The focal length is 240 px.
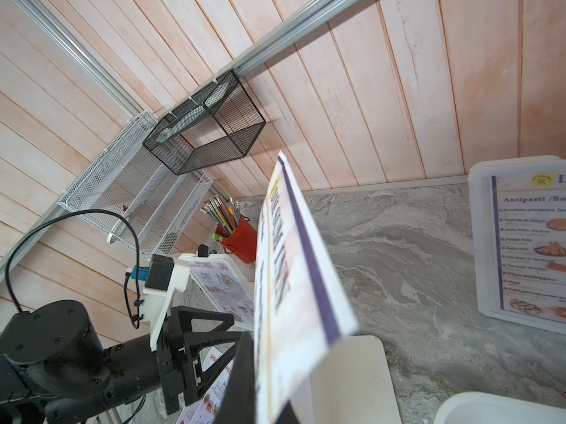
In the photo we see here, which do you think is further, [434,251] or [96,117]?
[96,117]

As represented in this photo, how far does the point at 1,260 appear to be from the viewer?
50.4 cm

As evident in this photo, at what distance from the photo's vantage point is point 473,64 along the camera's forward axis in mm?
382

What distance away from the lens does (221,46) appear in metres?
0.497

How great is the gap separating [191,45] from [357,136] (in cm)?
42.5

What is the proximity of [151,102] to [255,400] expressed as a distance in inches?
33.88

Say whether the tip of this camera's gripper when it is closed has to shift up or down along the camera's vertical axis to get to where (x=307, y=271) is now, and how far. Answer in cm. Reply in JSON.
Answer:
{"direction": "up", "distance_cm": 3.3}

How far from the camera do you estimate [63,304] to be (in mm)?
209

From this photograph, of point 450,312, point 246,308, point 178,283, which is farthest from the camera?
point 246,308

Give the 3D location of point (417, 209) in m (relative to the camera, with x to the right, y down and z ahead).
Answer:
(0.265, -0.005, 0.510)

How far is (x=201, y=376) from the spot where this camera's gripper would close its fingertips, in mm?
216

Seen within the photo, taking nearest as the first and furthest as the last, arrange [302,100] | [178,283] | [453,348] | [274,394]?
1. [274,394]
2. [178,283]
3. [453,348]
4. [302,100]

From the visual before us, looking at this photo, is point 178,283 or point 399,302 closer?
point 178,283

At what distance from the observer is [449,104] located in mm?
435

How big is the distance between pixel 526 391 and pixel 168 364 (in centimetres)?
40.7

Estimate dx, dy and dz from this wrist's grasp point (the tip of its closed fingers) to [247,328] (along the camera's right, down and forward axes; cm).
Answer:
(-7.6, 20.9, 46.5)

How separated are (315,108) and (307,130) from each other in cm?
6.1

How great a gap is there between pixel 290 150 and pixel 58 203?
2.096ft

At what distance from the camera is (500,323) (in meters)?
0.356

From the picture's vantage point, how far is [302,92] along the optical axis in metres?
0.518

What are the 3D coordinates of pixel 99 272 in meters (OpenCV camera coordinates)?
(-0.570, 0.176, 0.675)

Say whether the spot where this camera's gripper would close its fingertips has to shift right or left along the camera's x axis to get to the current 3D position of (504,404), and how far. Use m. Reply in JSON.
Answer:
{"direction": "right", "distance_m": 0.227}

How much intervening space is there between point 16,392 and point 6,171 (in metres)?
0.623

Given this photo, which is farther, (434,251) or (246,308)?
(246,308)

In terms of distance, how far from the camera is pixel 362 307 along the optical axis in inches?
18.02

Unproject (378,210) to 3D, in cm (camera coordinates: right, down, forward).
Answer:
(20.9, -0.5, 55.9)

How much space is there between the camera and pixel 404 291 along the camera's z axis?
43.7 cm
